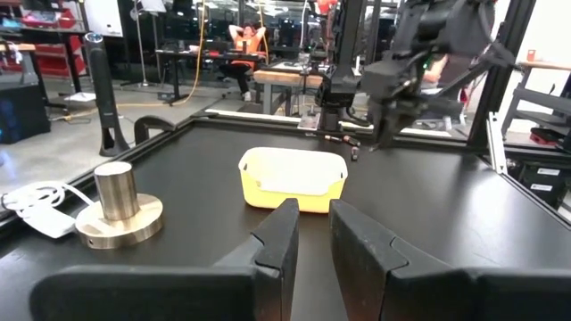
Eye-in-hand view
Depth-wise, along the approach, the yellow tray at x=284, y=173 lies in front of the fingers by 16.2 inches.
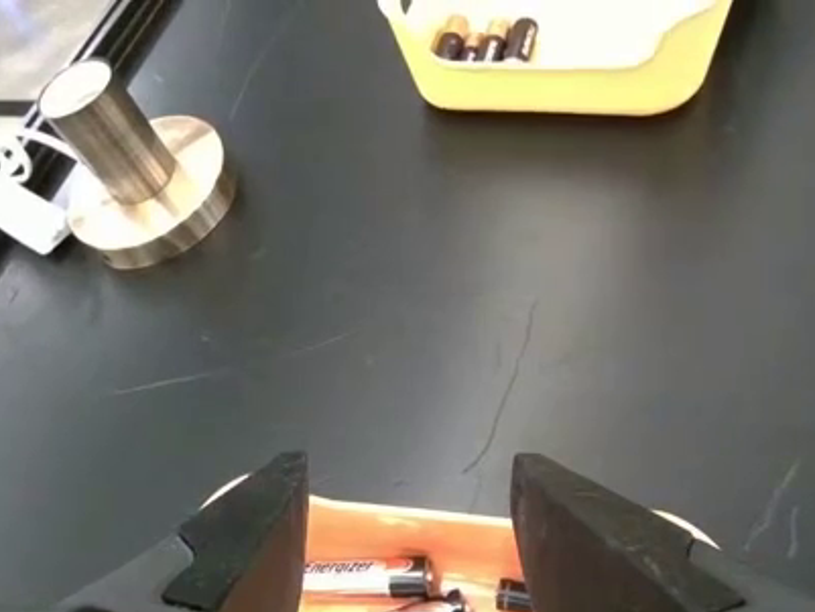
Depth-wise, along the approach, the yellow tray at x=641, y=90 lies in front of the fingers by 10.9 inches.
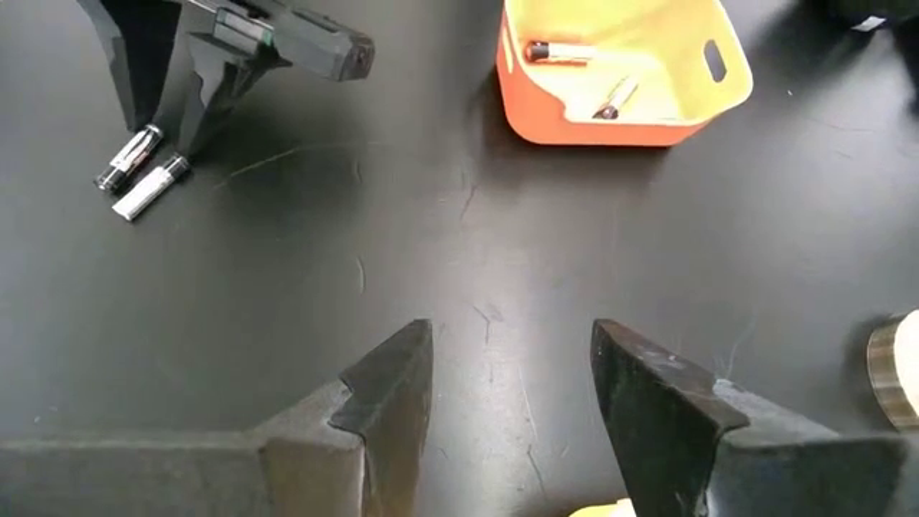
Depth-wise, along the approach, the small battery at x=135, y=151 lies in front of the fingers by 6.5 inches.
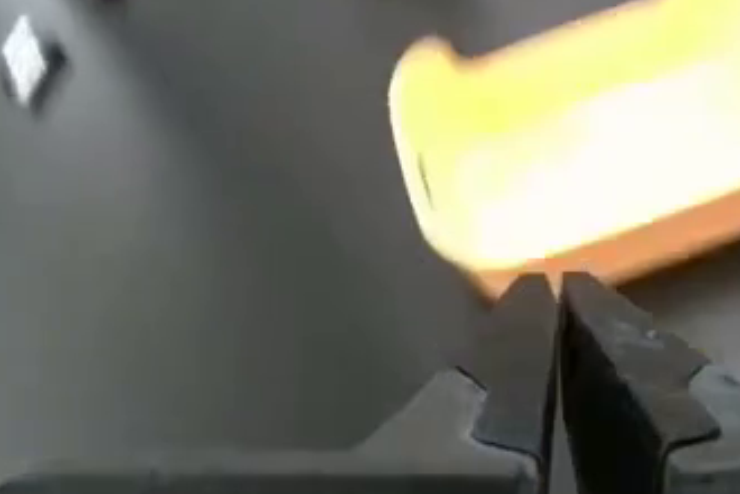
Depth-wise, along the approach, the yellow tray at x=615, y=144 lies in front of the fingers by 7.9 inches.
